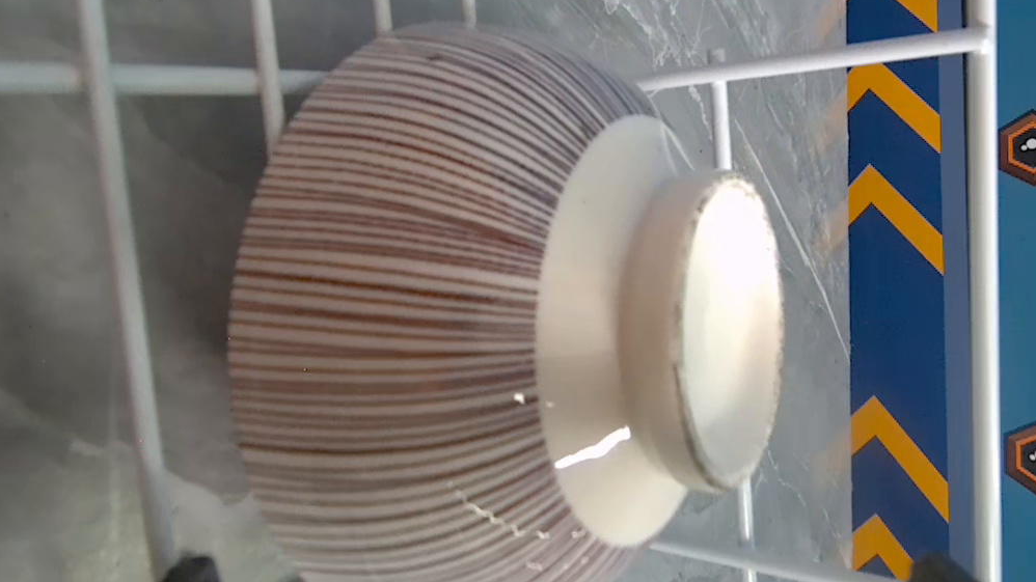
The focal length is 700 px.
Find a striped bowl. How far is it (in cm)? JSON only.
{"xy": [507, 310], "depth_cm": 9.8}
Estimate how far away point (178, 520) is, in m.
0.124
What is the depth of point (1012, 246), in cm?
48.3
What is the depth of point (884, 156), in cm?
53.5
